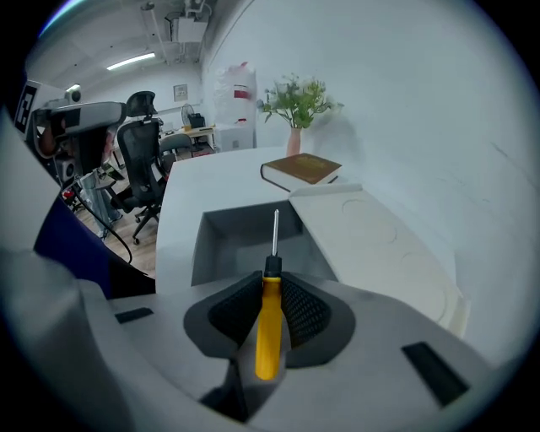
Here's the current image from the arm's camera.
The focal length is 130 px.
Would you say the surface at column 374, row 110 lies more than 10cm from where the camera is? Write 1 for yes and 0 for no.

1

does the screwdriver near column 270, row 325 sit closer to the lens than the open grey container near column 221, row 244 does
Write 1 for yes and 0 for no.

1

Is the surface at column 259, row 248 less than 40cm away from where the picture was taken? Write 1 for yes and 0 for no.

1

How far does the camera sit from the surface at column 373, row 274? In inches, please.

Depth: 3.5in.

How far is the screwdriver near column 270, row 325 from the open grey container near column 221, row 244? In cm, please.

Close to 12.4cm.

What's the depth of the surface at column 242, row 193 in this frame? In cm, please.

I'd say 30.0cm.

